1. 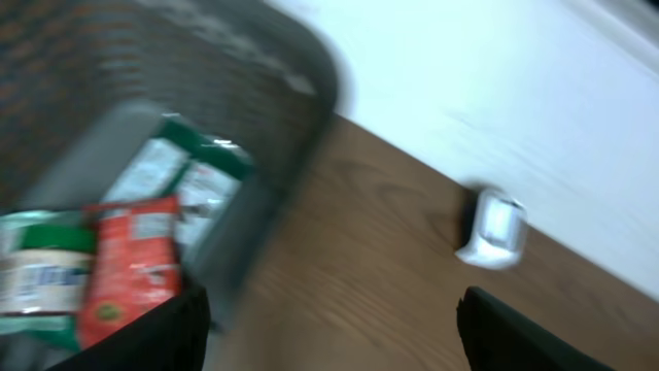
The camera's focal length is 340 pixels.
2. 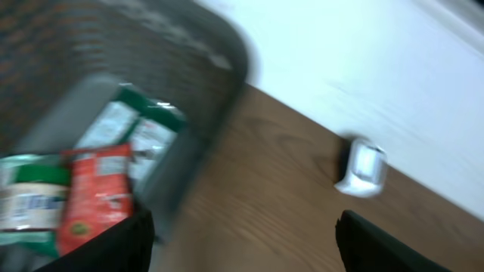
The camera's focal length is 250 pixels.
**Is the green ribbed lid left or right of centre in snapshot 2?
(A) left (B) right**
A

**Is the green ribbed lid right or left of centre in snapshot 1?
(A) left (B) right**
A

